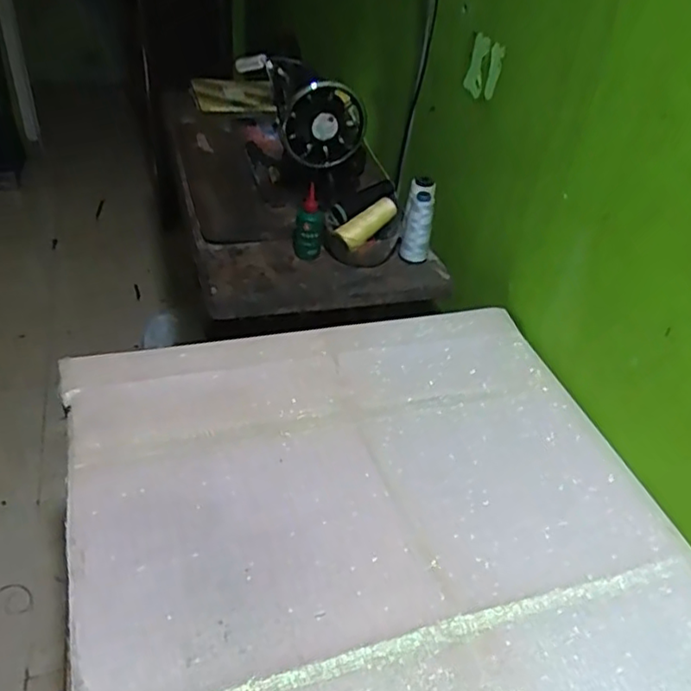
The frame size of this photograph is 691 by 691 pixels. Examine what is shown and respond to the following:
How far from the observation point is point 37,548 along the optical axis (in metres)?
1.45

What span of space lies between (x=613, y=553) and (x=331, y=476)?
11.88 inches

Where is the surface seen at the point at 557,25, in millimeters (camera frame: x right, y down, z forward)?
(267, -403, 809)

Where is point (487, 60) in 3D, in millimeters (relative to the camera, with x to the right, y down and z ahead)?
(215, -431, 973)

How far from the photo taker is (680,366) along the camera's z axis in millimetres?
672

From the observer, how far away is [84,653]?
52.4 cm

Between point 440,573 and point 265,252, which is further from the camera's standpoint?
point 265,252

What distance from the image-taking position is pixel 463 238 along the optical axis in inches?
43.54

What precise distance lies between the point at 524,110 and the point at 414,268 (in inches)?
11.60

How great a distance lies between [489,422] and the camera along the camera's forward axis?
2.584 feet

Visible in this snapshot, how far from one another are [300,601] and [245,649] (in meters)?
0.06

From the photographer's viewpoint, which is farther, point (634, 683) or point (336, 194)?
point (336, 194)

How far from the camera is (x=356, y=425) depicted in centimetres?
77.0

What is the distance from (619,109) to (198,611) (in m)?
0.68

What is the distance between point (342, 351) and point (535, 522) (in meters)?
0.33

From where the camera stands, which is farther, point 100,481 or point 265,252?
point 265,252

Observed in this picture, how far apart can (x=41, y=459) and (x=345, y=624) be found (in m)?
1.30

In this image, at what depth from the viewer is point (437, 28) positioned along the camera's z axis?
3.560 feet

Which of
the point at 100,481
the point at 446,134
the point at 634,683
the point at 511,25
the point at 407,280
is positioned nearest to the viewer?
the point at 634,683

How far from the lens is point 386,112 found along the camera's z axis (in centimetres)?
142.1

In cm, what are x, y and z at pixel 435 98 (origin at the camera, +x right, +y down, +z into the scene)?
(16.2, -44.3, 115.2)

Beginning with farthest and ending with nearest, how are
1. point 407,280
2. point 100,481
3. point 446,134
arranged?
point 446,134
point 407,280
point 100,481

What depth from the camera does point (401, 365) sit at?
0.85 metres
